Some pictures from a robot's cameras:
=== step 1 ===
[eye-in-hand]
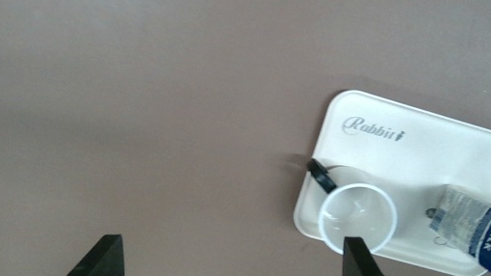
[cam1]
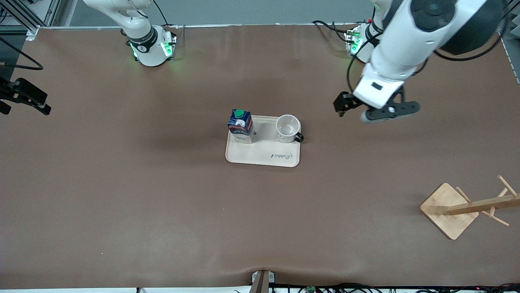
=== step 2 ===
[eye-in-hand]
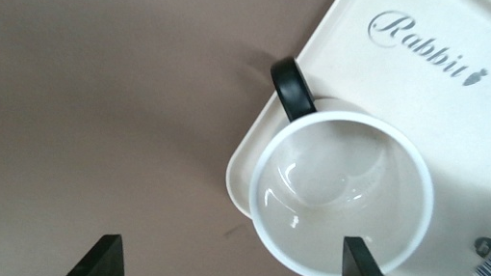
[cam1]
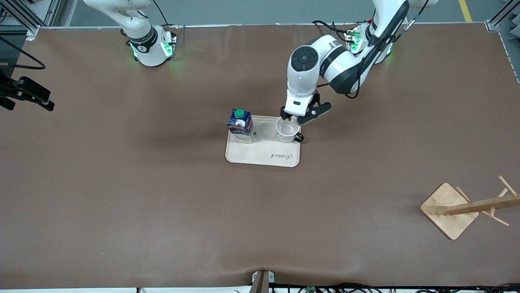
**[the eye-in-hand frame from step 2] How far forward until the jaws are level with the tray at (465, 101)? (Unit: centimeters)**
10.4 centimetres

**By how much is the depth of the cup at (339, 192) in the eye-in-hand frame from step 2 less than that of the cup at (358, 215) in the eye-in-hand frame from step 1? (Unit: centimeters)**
26.2 centimetres

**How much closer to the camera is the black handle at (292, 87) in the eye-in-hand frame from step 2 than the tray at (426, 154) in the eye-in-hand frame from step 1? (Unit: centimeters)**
32.9 centimetres

